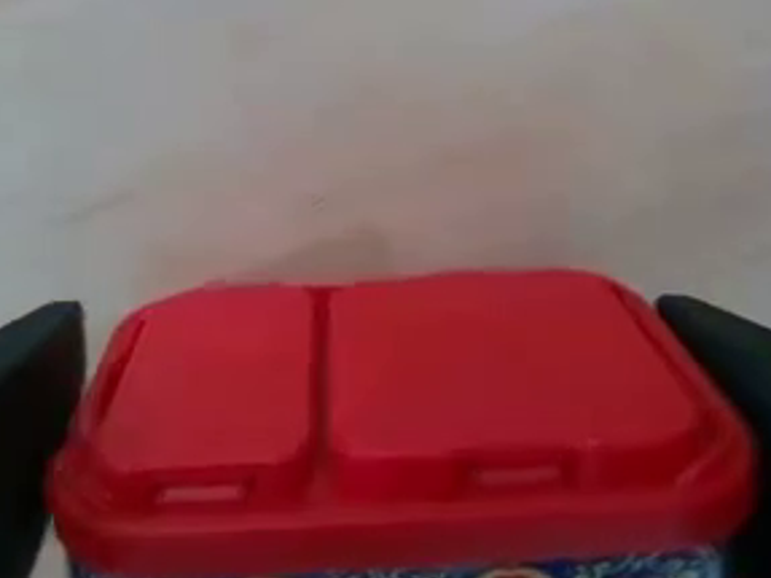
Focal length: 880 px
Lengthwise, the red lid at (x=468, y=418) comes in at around 64 mm.
